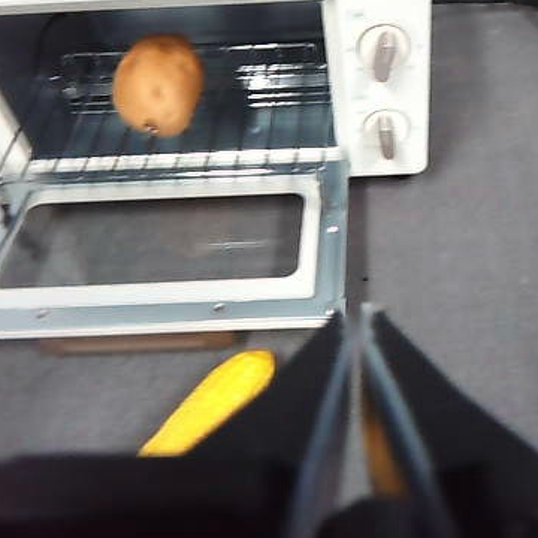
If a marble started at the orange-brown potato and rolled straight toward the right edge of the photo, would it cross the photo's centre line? Yes
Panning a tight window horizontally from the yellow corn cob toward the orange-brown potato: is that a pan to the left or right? Left
